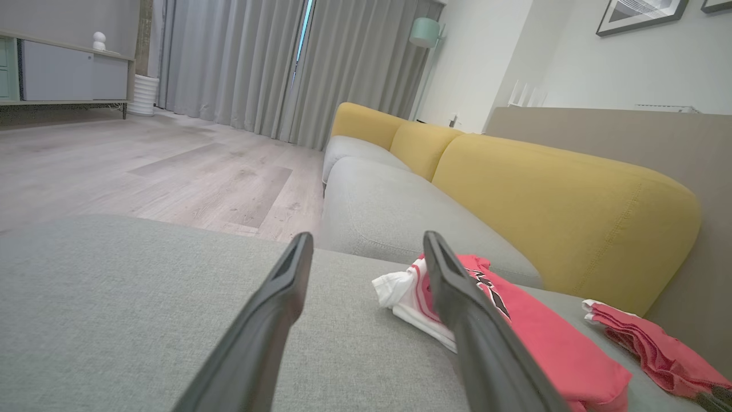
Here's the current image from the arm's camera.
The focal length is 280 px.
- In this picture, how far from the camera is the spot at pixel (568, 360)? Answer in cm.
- Roughly 30.1 centimeters from the viewpoint.
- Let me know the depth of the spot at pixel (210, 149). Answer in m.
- The spot at pixel (210, 149) sits about 2.152 meters away.
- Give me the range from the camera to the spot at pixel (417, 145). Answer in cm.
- Close to 205.0 centimeters.
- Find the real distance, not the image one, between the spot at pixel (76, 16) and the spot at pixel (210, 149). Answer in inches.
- Around 51.7 inches, point to point.
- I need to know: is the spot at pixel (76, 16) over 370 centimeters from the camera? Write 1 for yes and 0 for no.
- 0
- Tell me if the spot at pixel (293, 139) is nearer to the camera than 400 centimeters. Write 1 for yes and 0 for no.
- 1
